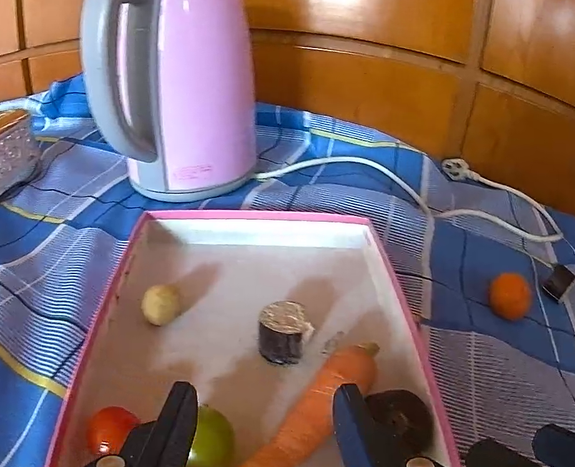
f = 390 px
Determine the additional camera distance of point (80, 251) over point (223, 457). No need to be exact. Use a full sentence.
=> The depth of point (80, 251) exceeds that of point (223, 457) by 6 inches.
Which is the closer of the two, point (203, 118) or point (314, 412)? Use a full sentence.
=> Comparing how far point (203, 118) and point (314, 412) are from the camera, the nearer is point (314, 412).
Please identify which of point (374, 178) and point (479, 381) is nearest the camera. Use a full sentence.
=> Of point (374, 178) and point (479, 381), the shallower in depth is point (479, 381).
How far is point (456, 409) from where the picture was taken? No need to be exact. Use a full sentence.
=> From where the picture was taken, point (456, 409) is about 8 inches away.
Measure point (203, 118) to point (374, 178), straight line. No need to be exact. Use a full sentence.
=> A straight line from point (203, 118) to point (374, 178) would be 8 inches long.
